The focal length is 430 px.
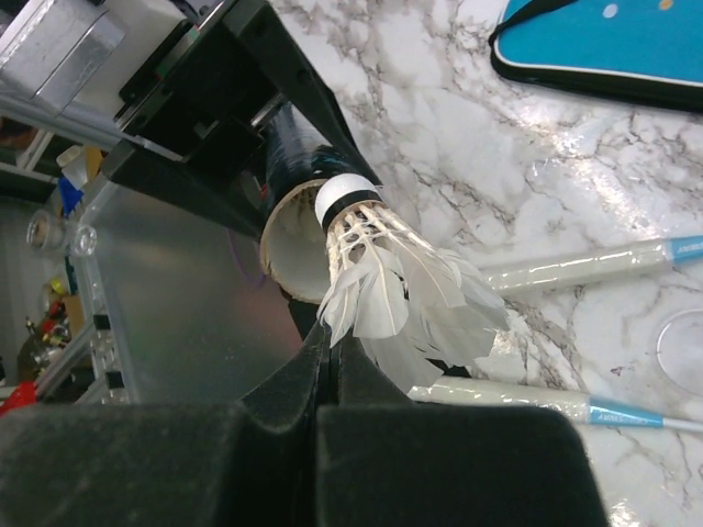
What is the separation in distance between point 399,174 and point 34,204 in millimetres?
2945

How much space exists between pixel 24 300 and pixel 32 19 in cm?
257.8

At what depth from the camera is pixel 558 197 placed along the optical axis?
0.386 metres

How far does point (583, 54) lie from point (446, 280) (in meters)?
0.342

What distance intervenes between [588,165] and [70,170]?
8.346ft

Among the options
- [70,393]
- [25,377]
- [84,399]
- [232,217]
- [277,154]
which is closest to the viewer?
[232,217]

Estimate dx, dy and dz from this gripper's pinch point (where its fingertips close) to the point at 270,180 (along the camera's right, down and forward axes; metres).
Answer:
(-0.043, -0.070, 0.103)

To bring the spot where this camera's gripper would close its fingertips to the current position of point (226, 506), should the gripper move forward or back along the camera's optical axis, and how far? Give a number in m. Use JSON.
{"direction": "back", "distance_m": 0.112}

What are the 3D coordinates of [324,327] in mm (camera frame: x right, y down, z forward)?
(-9, 18, 128)

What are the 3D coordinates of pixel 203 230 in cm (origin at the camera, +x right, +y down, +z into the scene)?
(-23.3, -5.5, 66.7)

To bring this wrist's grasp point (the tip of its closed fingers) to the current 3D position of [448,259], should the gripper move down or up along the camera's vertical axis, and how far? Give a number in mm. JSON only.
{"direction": "up", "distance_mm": 22}

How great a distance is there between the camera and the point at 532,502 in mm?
29

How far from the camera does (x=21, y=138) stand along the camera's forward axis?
7.277ft

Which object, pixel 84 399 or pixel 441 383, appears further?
pixel 84 399

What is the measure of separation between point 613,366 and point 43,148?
9.273 ft

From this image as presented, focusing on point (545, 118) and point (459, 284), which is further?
point (545, 118)

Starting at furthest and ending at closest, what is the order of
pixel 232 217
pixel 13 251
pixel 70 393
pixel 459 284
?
pixel 13 251
pixel 70 393
pixel 232 217
pixel 459 284

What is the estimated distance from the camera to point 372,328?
131 mm

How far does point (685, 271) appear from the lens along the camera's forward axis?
12.86 inches

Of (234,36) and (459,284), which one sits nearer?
(459,284)

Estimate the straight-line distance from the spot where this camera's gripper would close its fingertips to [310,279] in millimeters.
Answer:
82

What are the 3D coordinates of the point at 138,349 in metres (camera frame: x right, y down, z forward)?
(-0.368, 0.143, 0.731)

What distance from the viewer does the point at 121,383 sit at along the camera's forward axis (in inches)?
29.08

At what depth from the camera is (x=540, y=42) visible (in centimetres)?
38.9

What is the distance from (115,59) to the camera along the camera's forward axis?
189 millimetres

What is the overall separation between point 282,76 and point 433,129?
0.284 m

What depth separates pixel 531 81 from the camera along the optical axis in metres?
0.399
